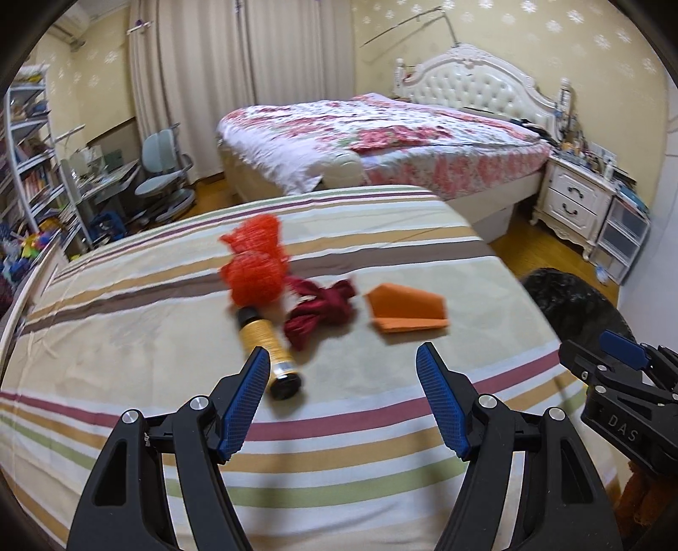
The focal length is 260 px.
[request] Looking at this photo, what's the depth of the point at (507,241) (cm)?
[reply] 130.5
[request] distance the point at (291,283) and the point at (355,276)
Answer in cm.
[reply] 6.2
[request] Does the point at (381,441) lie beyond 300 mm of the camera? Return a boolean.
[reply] false
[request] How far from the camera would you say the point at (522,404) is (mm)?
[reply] 125
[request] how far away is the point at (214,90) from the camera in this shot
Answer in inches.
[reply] 68.3
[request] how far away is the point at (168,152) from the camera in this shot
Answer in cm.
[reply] 163.2
